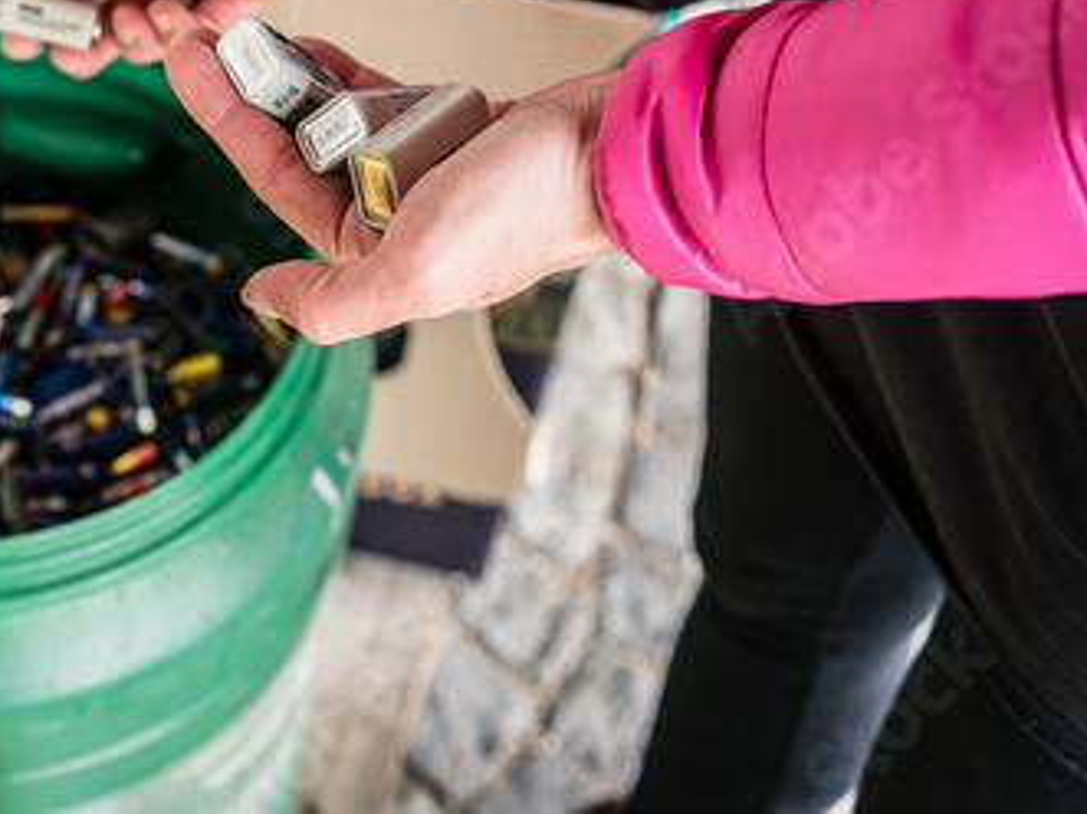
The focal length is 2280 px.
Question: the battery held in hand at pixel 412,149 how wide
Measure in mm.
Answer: 25

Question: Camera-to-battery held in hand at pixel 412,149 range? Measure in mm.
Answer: 922

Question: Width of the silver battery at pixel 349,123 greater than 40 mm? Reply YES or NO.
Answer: NO.

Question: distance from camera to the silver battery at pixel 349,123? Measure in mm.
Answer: 942

